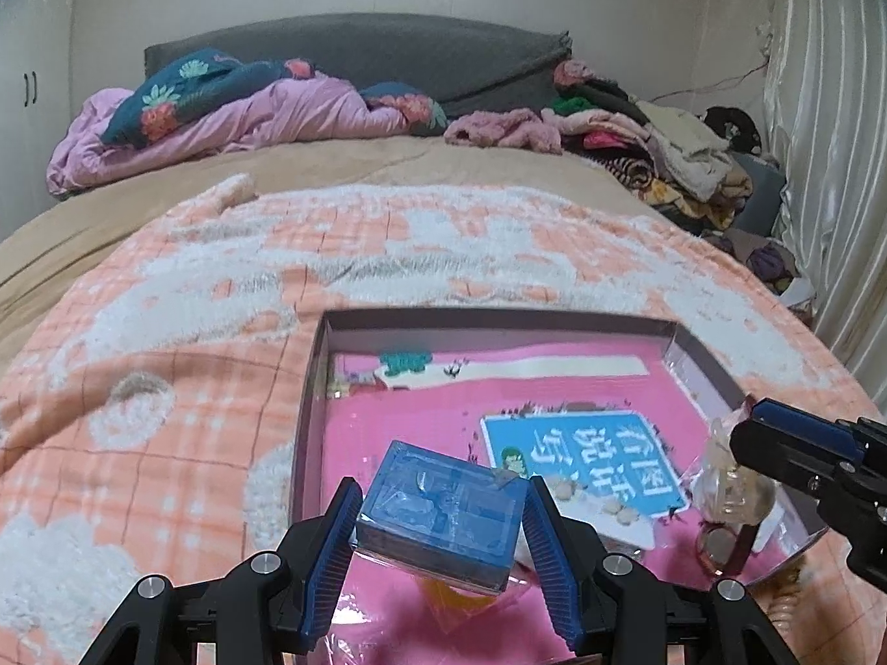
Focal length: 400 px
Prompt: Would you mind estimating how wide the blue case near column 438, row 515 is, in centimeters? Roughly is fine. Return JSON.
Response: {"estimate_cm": 4}

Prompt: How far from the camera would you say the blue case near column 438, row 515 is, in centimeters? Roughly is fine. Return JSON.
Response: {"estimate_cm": 10}

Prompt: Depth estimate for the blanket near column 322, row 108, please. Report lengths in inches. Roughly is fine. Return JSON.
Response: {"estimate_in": 41}

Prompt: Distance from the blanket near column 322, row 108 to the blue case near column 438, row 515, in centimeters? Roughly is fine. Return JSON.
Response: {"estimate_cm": 140}

